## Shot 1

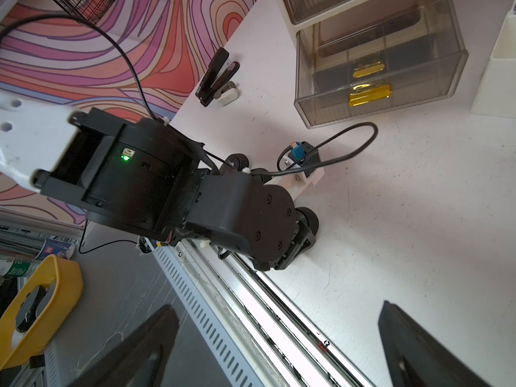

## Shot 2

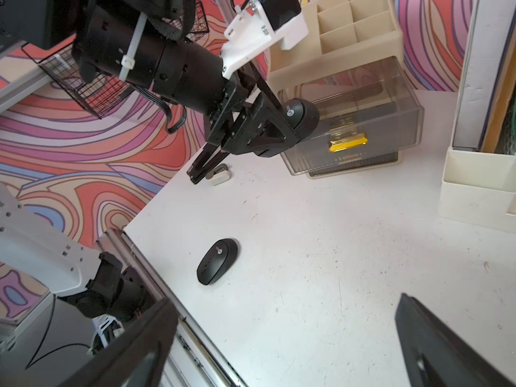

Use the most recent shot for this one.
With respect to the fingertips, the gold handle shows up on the right side of the frame.
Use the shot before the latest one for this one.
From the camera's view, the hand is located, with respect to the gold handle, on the left.
